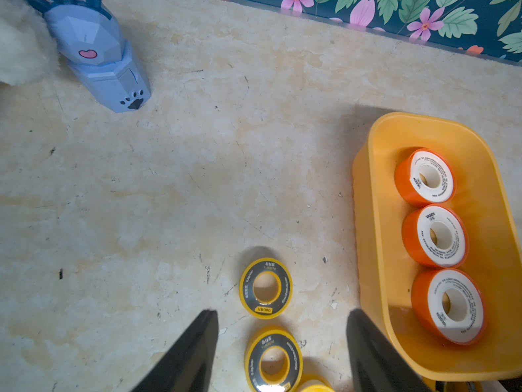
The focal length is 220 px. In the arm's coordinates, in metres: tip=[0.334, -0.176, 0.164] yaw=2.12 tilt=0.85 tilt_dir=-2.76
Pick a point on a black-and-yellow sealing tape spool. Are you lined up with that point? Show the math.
Black-and-yellow sealing tape spool: pixel (273, 337)
Where the gripper would land if lowered straight down: (261, 300)
Offset right in the picture ≈ 0.013 m
Offset up in the picture ≈ -0.031 m
Picture right, in the arm's axes = (cos(yaw), sin(yaw)) = (cos(2.12), sin(2.12)) = (-0.522, 0.853)
Picture up, in the arm's axes = (-sin(yaw), cos(yaw)) = (-0.853, -0.522)
Move = offset right × picture right + offset up × picture up = 0.013 × (-0.522, 0.853) + (-0.031) × (-0.853, -0.522) = (0.020, 0.027) m
Target = tip + move = (0.334, -0.176) + (0.020, 0.027) = (0.354, -0.149) m
Length of the move = √(0.020² + 0.027²) = 0.034 m
Lined up (within 0.02 m)? 0.034 ≥ 0.02, so no
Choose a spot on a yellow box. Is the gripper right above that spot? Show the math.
Yellow box: pixel (502, 355)
Where the gripper would land if lowered straight down: (261, 300)
Offset right in the picture ≈ 0.223 m
Offset up in the picture ≈ -0.044 m
Picture right, in the arm's axes = (cos(yaw), sin(yaw)) = (cos(2.12), sin(2.12)) = (-0.522, 0.853)
Picture up, in the arm's axes = (-sin(yaw), cos(yaw)) = (-0.853, -0.522)
Move = offset right × picture right + offset up × picture up = 0.223 × (-0.522, 0.853) + (-0.044) × (-0.853, -0.522) = (-0.079, 0.213) m
Target = tip + move = (0.334, -0.176) + (-0.079, 0.213) = (0.255, 0.037) m
Length of the move = √((-0.079)² + 0.213²) = 0.227 m
Lined up (within 0.02 m)? 0.227 ≥ 0.02, so no
